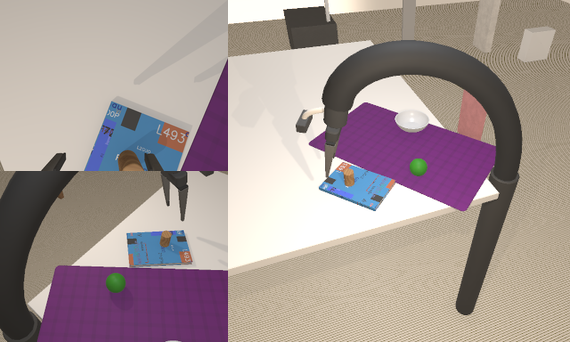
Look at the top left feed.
Input: Estimate the real-world distance between the cylinder at (129, 161) and the spot at pixel (9, 49).
Options: 102 cm | 26 cm | 64 cm | 41 cm
Output: 26 cm
Input: Estimate the real-world distance between the spot at pixel (71, 144) and the spot at pixel (92, 24).
Options: 43 cm | 10 cm | 21 cm
Output: 21 cm
Input: Estimate the real-world distance between the spot at pixel (18, 53) and the spot at pixel (148, 89).
Options: 47 cm | 11 cm | 95 cm | 23 cm
Output: 23 cm
